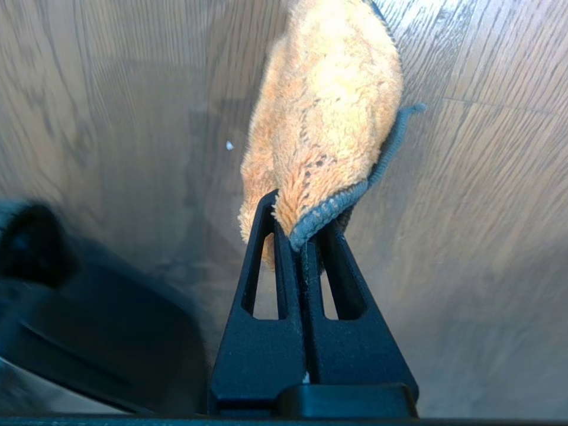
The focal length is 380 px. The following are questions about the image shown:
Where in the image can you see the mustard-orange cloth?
(325,112)

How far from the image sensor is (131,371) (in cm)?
40.7

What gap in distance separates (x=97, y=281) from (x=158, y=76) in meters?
0.31

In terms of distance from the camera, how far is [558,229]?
21.67 inches

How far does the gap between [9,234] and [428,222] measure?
0.55 m

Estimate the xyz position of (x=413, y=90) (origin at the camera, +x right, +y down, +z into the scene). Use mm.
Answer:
(148, -140, 450)

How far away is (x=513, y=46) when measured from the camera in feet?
1.40

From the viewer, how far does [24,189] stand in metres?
0.51

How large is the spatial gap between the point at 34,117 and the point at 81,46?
116 mm

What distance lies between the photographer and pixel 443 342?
677 millimetres

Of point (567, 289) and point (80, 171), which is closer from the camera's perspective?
point (80, 171)

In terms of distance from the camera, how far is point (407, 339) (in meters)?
0.68

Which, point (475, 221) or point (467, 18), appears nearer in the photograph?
point (467, 18)

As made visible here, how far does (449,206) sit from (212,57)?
0.36 m

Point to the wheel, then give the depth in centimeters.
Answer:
(16, 242), 46.1 centimeters

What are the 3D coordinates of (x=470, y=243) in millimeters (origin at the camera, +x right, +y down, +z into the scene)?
(269, 45, 569)

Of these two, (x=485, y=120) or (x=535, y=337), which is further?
(x=535, y=337)

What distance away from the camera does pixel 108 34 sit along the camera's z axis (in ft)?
1.34

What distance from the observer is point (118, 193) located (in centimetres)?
51.4
